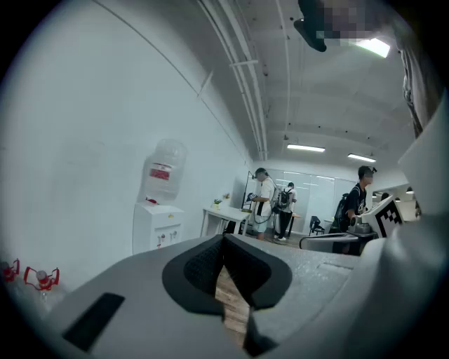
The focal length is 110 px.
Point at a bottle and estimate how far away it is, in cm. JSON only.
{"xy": [163, 182], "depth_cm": 68.7}
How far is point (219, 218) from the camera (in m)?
2.114
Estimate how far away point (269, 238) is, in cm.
281.4
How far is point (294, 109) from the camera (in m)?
2.582
